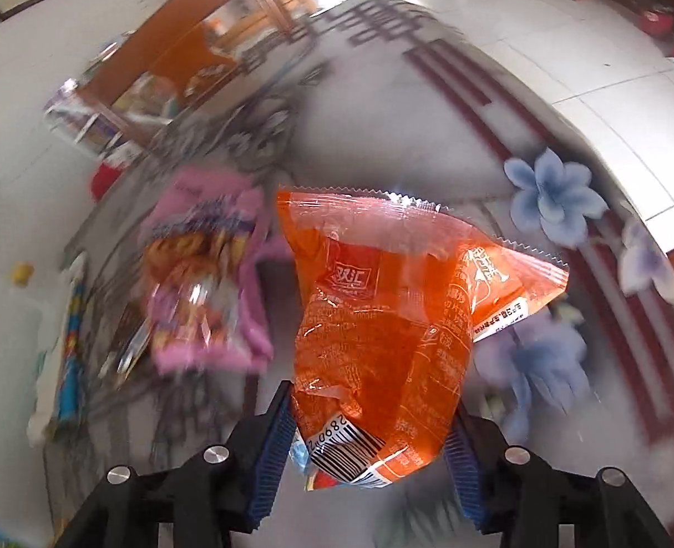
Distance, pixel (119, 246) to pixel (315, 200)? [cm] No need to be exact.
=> 43cm
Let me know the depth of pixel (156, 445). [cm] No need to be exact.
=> 23cm
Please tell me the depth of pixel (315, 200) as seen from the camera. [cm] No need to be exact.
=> 13cm
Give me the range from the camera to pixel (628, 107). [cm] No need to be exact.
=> 84cm
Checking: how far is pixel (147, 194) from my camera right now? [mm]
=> 437mm
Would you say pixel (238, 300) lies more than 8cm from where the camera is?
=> yes
